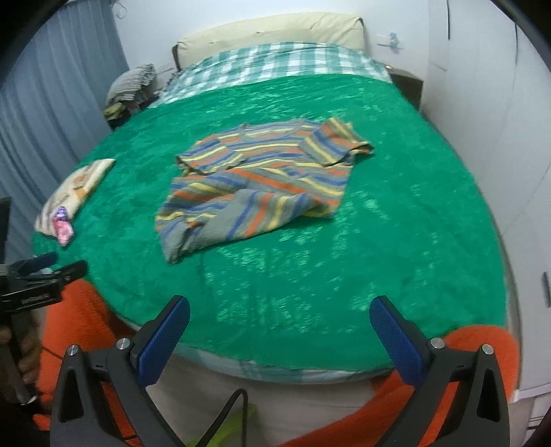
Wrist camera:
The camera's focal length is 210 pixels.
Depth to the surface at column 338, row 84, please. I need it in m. 0.743 m
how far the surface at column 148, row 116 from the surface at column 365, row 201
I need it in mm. 1316 mm
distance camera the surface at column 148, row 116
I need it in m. 0.983 m
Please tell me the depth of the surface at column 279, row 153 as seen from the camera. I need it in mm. 452 mm
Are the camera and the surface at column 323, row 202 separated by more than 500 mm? No
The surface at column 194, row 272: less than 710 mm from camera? Yes
